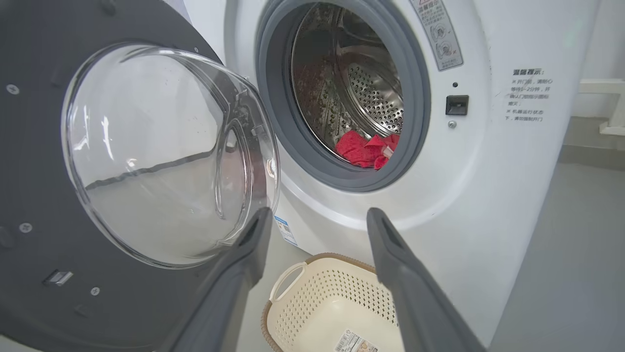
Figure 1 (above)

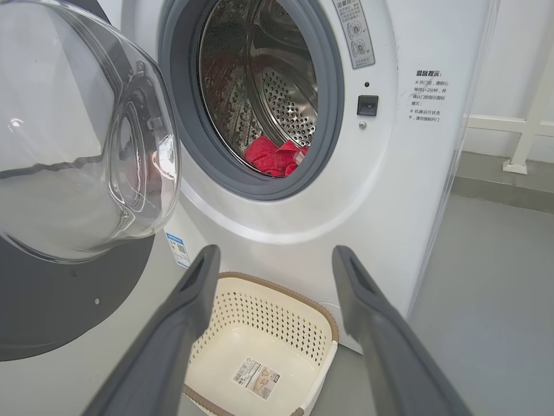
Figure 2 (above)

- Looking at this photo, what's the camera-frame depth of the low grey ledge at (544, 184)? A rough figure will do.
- approximately 822 millimetres
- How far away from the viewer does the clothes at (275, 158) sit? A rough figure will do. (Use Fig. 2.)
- approximately 502 millimetres
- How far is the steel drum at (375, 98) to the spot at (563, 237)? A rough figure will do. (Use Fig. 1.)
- approximately 567 millimetres
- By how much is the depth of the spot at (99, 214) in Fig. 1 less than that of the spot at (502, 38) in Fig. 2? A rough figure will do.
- 569 millimetres
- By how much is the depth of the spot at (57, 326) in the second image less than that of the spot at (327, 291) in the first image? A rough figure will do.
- 292 millimetres
